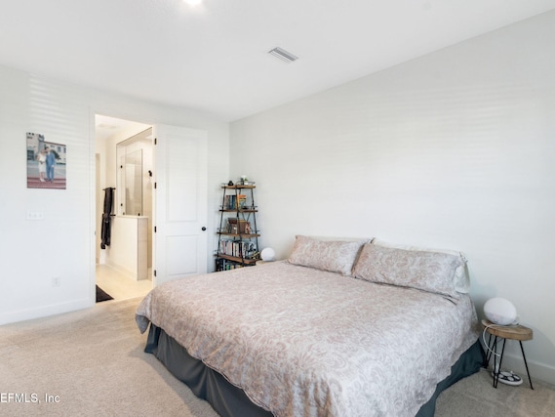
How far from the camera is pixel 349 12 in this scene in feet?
6.97

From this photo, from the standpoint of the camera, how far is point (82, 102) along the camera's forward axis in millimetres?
3321

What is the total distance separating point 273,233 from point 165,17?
280cm

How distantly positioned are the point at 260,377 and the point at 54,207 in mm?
3059

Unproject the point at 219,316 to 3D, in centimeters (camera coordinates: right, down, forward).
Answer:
(-35, 65, 178)

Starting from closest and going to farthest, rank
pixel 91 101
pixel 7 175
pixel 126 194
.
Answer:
1. pixel 7 175
2. pixel 91 101
3. pixel 126 194

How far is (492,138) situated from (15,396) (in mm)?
3831

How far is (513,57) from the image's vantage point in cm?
234

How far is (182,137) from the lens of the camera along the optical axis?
162 inches

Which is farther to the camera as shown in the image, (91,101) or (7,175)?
(91,101)

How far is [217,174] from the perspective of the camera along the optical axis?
4722 millimetres

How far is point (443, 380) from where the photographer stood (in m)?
1.89

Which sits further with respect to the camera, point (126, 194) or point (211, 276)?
point (126, 194)

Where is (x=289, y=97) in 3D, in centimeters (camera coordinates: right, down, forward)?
(14, -141, 379)

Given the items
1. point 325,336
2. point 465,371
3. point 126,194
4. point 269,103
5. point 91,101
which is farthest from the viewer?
point 126,194

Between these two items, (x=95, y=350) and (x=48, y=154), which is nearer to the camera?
(x=95, y=350)

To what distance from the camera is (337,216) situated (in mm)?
3426

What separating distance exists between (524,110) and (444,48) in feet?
2.76

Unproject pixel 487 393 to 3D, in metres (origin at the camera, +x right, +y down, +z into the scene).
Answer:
(1.39, 1.23, 2.05)

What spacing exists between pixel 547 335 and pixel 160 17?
3.58 m

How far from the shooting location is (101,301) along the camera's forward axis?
12.0ft

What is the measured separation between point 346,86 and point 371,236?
1669 millimetres

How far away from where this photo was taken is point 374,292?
7.47 ft
